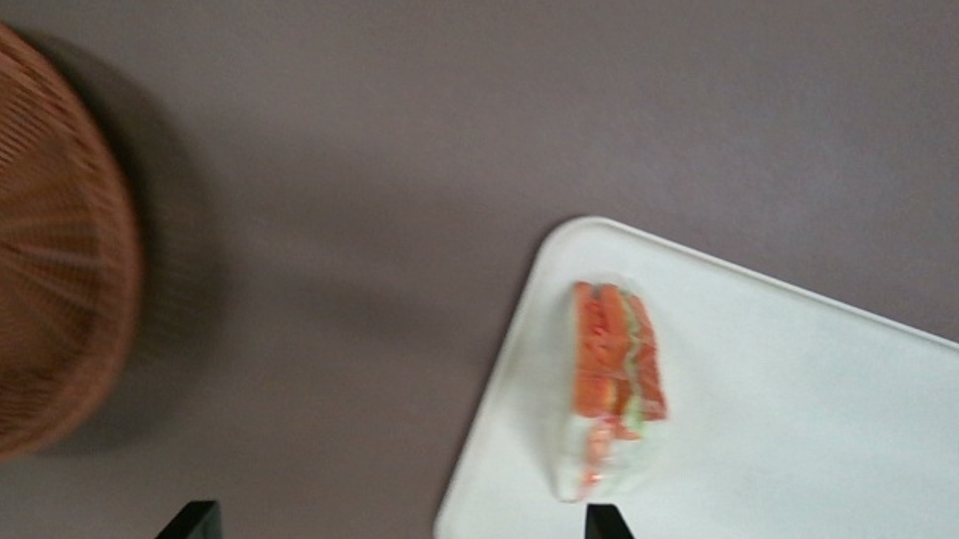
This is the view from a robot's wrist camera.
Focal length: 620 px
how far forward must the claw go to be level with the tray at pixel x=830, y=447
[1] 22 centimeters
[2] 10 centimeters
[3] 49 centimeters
1
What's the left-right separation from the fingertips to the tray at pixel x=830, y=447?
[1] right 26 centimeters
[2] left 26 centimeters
1
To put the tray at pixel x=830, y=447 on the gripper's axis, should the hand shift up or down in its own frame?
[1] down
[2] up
1
